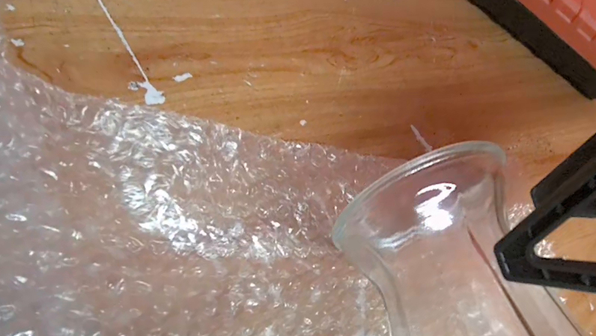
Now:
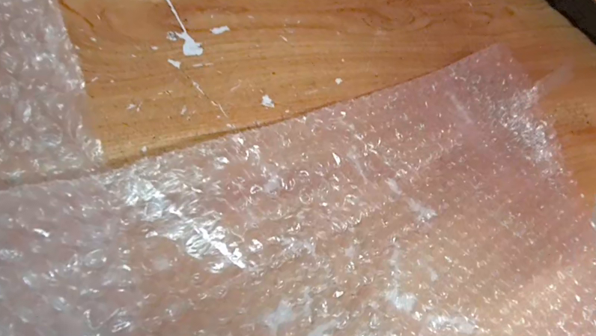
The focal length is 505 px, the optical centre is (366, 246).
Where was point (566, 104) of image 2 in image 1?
[529, 134]
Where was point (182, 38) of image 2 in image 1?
[144, 87]
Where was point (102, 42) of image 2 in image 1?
[61, 95]
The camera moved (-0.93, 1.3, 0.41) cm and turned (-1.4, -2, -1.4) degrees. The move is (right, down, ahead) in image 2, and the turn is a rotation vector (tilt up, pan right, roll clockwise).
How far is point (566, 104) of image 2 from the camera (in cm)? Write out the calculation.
In image 1: (529, 134)
Lens distortion: small, but non-square pixels can throw off triangulation
Estimated depth: about 40.0 cm
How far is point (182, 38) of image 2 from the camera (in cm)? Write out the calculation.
In image 1: (144, 87)
Lens distortion: small, but non-square pixels can throw off triangulation
Estimated depth: about 24.4 cm
